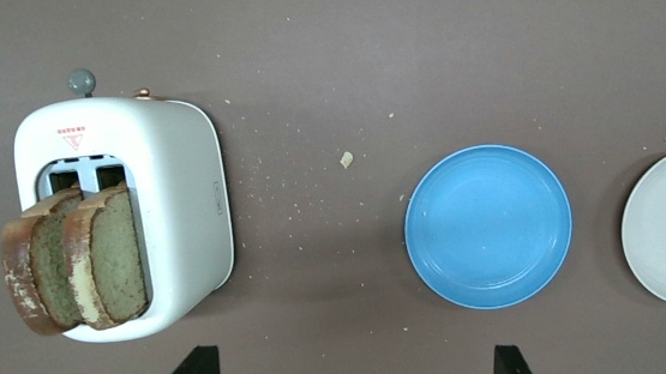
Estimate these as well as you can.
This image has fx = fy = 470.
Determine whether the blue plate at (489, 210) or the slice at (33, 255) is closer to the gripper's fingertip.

the slice

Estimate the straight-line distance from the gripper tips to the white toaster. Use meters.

0.33 meters

